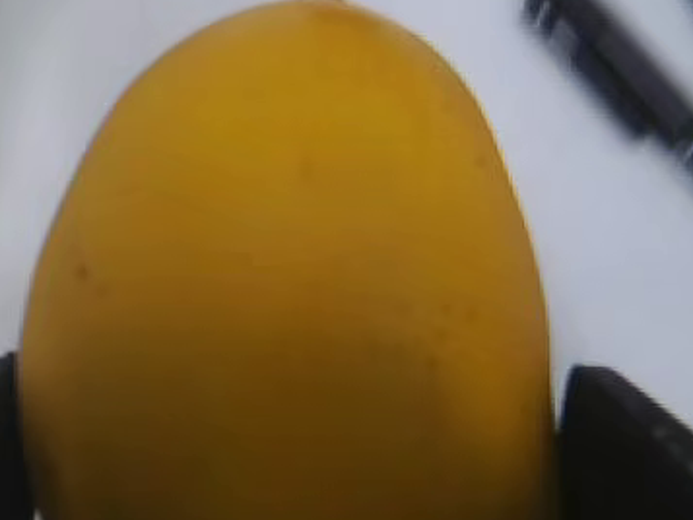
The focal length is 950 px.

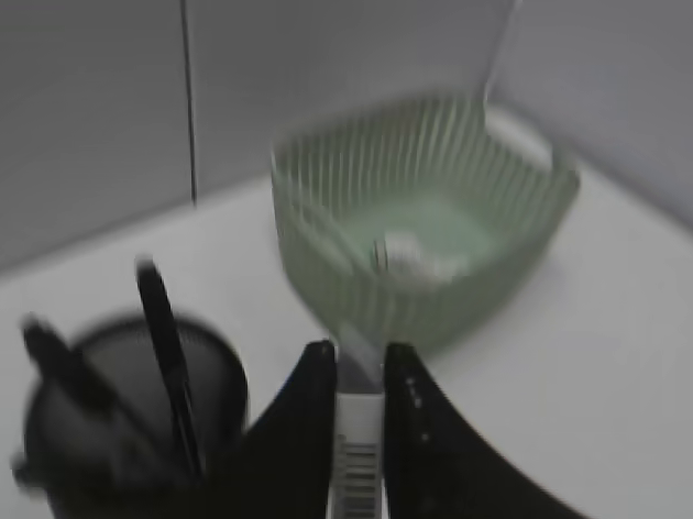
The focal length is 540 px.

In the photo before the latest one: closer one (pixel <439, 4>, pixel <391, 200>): pixel <391, 200>
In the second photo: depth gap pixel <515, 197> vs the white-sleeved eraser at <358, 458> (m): 0.337
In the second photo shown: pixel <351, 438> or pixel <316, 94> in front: pixel <351, 438>
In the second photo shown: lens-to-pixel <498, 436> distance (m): 0.321
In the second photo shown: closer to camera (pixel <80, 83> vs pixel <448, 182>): pixel <80, 83>
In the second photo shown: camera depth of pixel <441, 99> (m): 0.470
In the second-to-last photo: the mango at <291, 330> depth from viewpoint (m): 0.090
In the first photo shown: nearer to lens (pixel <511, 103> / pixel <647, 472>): pixel <647, 472>
